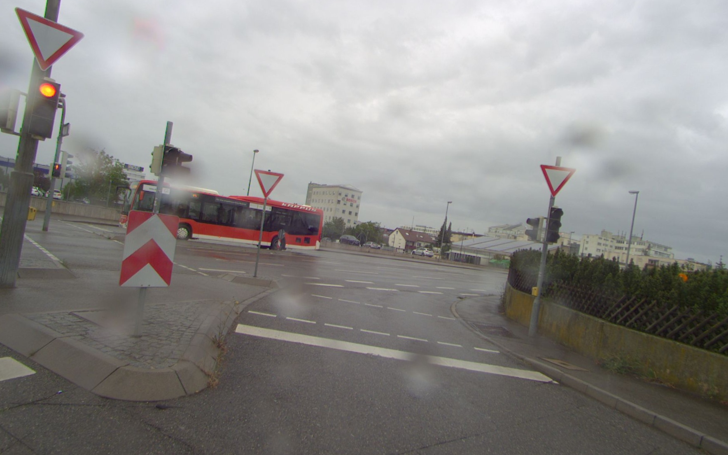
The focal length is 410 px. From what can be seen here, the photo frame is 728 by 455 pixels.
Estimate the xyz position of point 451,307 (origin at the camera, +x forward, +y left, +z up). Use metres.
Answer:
(13.90, -3.01, -2.64)

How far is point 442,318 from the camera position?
11.0 metres

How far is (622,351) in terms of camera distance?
739cm

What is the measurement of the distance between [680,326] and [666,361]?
0.65m

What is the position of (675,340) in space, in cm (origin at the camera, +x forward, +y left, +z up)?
(691, -535, -187)

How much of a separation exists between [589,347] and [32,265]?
36.3ft

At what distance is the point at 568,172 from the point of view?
9741mm

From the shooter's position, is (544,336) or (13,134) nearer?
(13,134)

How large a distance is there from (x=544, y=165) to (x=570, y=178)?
2.17 ft

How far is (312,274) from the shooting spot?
54.3ft

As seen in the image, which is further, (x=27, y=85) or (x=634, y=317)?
(x=634, y=317)

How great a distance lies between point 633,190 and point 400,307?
87.4 ft

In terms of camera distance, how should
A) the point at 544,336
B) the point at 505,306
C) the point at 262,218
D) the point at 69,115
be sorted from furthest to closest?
the point at 262,218 → the point at 505,306 → the point at 544,336 → the point at 69,115

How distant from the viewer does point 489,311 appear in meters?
13.9

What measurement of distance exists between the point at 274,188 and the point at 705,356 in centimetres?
975

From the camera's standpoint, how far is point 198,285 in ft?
30.6

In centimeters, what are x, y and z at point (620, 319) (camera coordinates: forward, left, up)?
(775, -493, -171)

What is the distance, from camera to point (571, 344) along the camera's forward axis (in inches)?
349

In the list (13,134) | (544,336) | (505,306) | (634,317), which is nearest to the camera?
(13,134)

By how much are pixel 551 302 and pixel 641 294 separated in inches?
115

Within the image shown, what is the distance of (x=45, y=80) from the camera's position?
6085mm

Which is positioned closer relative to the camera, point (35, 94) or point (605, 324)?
point (35, 94)

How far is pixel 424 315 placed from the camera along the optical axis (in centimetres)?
1094
